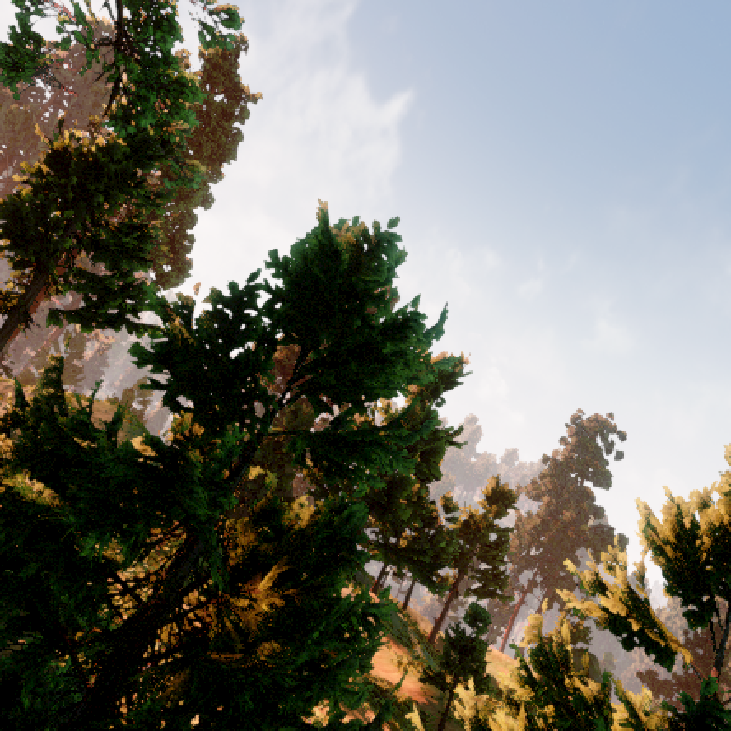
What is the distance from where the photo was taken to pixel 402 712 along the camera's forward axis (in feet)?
50.4

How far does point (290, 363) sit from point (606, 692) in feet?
130

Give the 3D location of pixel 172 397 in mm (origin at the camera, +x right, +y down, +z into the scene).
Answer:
(-1031, 169, 2828)

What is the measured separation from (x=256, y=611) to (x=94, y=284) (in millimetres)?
15250

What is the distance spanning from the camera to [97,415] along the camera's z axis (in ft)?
61.2

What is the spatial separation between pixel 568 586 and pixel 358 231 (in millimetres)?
80383

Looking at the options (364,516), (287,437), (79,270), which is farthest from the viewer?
(287,437)

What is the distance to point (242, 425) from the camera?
112 inches

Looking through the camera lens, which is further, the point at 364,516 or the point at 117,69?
the point at 117,69

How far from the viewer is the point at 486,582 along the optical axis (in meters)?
33.7

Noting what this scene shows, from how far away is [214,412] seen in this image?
2607 mm

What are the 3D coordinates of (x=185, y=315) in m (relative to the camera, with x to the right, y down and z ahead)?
(-0.88, -0.25, 2.60)

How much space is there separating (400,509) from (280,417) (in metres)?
22.9

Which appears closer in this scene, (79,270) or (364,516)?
(364,516)

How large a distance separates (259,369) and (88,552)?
101 cm

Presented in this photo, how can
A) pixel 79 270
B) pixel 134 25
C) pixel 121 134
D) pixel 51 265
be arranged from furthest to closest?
1. pixel 79 270
2. pixel 51 265
3. pixel 134 25
4. pixel 121 134

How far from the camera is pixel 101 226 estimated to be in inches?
634

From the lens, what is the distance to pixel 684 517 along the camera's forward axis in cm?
373

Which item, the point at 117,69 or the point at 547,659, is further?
the point at 117,69

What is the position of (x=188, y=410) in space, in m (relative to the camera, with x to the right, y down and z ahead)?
(-0.95, 0.24, 2.85)

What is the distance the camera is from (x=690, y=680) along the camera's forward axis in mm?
60122

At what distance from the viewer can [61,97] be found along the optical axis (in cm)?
7883

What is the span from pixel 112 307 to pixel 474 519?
26444mm
